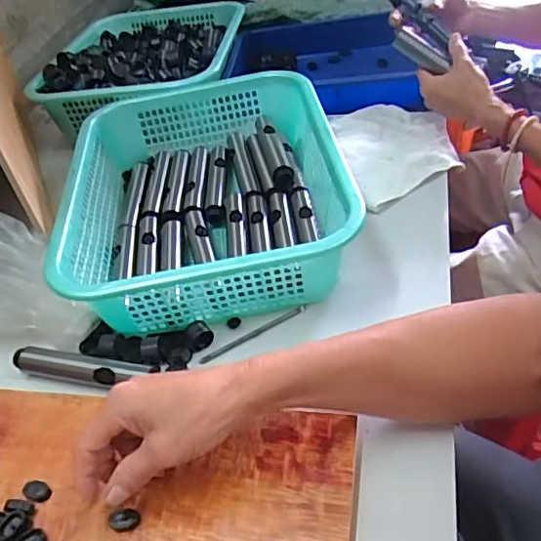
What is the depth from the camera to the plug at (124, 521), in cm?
41.3
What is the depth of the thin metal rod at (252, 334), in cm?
55.5
